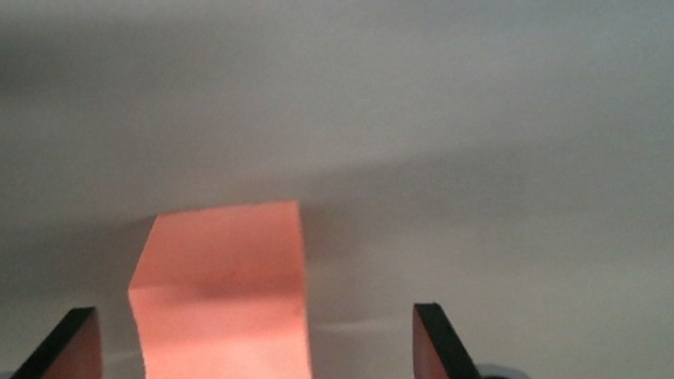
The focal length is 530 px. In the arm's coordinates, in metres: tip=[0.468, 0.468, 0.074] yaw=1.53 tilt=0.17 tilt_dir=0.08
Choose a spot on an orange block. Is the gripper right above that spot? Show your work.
Orange block: pixel (218, 282)
Where the gripper would land: (262, 255)
Offset right in the picture ≈ -0.015 m
Offset up in the picture ≈ -0.004 m
Picture right, in the arm's axes = (cos(yaw), sin(yaw)) = (cos(1.53), sin(1.53)) = (0.041, 0.999)
Picture up, in the arm's axes = (-sin(yaw), cos(yaw)) = (-0.999, 0.041)
Move = offset right × picture right + offset up × picture up = -0.015 × (0.041, 0.999) + (-0.004) × (-0.999, 0.041) = (0.003, -0.015) m
Goal = tip + move = (0.468, 0.468) + (0.003, -0.015) = (0.471, 0.453) m
Length of the move = √(0.003² + (-0.015)²) = 0.015 m
Lined up (within 0.02 m)? 0.015 < 0.02, so yes
